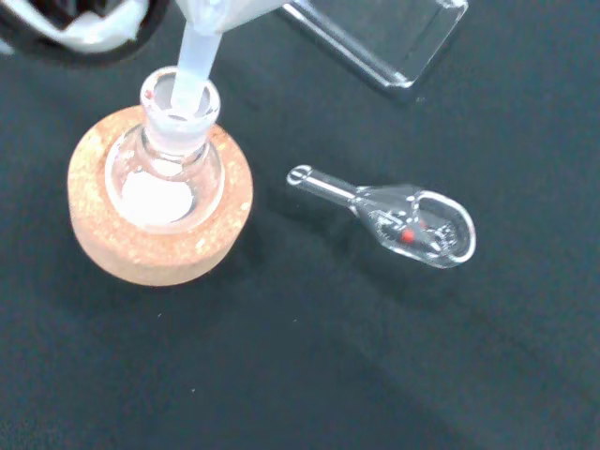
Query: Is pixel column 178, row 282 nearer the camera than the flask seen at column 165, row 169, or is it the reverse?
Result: the flask seen at column 165, row 169
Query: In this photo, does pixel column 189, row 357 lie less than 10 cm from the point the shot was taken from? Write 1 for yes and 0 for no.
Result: 0
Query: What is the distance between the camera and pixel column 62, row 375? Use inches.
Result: roughly 9 in
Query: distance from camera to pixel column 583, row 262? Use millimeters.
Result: roughly 355 mm
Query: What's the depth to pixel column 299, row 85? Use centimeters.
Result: roughly 34 cm
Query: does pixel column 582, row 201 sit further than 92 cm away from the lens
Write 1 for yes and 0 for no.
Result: 0
